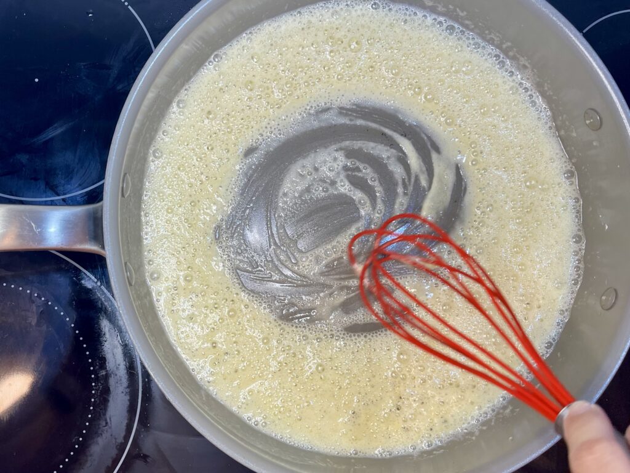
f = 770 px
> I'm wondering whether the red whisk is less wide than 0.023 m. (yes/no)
no
